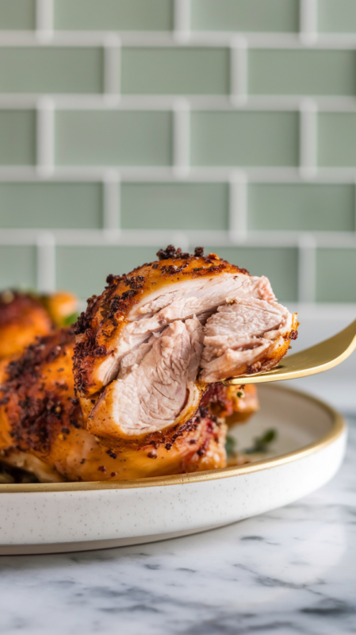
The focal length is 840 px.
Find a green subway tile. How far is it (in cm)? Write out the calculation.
Location: (113, 137)
Edges: (56, 137), (170, 138)
Apparent size = sqrt((170 - 56)^2 + (138 - 137)^2) = 114 px
Physical size ≈ 13.1 cm
Depth = focal length * physical size / apparent size = 840 * 13.1 / 114 = 96.5 cm
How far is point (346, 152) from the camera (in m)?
0.953
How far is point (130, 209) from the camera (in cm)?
97.1
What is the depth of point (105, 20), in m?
0.934
